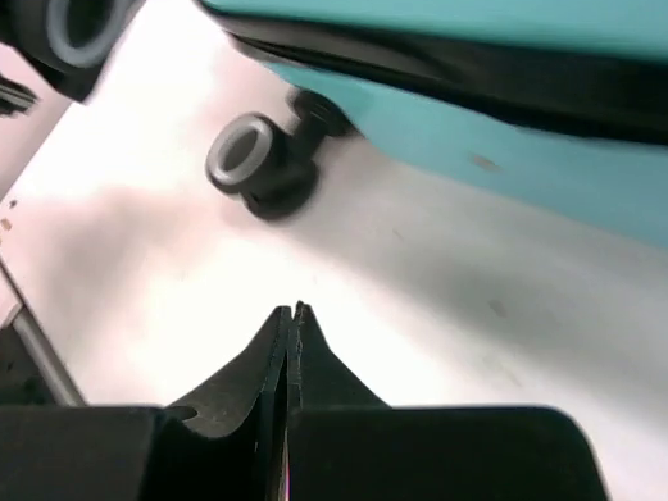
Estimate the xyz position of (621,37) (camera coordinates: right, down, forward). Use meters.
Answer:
(0.067, -0.050, 0.120)

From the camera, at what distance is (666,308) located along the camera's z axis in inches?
8.31

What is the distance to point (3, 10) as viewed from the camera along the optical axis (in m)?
0.162

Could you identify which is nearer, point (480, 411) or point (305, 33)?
point (480, 411)

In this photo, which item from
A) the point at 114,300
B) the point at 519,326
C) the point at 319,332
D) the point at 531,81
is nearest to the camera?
the point at 319,332

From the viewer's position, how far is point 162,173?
1.379 feet

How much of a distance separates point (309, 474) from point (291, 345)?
0.258 ft

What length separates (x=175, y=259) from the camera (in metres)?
0.369

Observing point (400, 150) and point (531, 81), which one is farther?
point (400, 150)

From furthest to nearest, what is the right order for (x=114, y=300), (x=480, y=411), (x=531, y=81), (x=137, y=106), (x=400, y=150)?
1. (x=137, y=106)
2. (x=114, y=300)
3. (x=400, y=150)
4. (x=531, y=81)
5. (x=480, y=411)

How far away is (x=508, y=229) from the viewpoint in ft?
0.840

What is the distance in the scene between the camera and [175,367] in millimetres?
328

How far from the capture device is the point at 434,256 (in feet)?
0.885

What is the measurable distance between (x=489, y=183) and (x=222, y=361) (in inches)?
7.35

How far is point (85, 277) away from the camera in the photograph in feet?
1.365

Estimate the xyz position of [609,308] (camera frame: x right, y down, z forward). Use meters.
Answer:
(0.118, 0.025, 0.221)

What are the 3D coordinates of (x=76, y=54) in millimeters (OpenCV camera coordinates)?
(-96, -73, 184)

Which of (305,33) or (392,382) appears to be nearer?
(305,33)

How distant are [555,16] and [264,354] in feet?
0.350

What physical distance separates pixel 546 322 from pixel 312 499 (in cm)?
22.3

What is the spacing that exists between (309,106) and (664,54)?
22.6cm

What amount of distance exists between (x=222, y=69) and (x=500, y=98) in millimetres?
332

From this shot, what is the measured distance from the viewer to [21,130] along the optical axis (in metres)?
0.562
